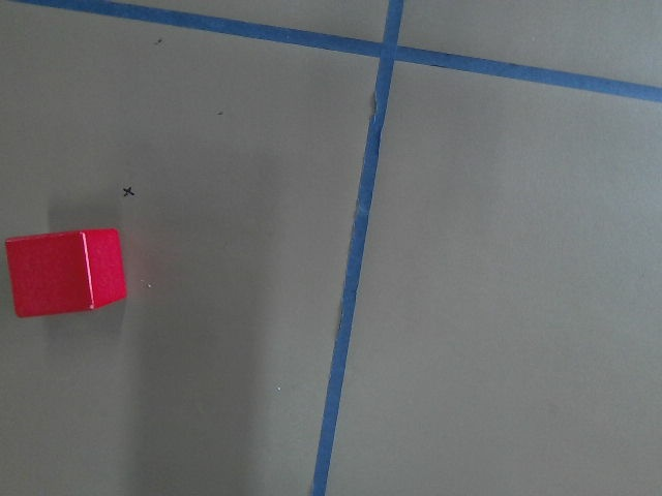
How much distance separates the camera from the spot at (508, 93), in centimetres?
Around 33.5cm.
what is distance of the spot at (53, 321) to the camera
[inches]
It's 13.6in away.
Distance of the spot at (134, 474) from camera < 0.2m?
no
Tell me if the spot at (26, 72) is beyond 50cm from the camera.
no
